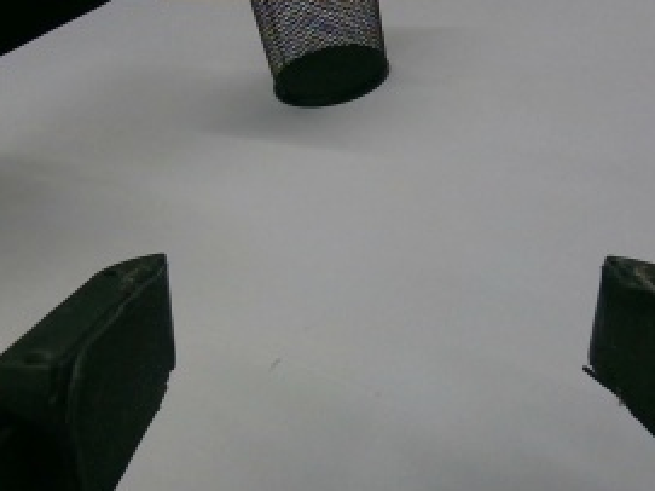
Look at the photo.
[INFO] the spot at column 175, row 81 to the spot at column 600, row 10 depth separation (cm): 6.1
[INFO] Euclidean the spot at column 83, row 245–the spot at column 25, row 204 (cm): 7.6
[INFO] depth of the spot at column 71, row 477 (cm): 6.3
[INFO] larger camera distance the spot at column 25, row 204 or the spot at column 83, row 245: spot at column 25, row 204
[INFO] dist the spot at column 600, row 10 to the spot at column 484, row 359 (cm): 31.2
[INFO] distance camera to the spot at column 484, row 359 (cm): 18.4
[INFO] the spot at column 615, row 240 depth value (cm): 21.2
[INFO] 3D distance between the spot at column 175, row 81 and the spot at column 71, row 477 (cm): 41.2
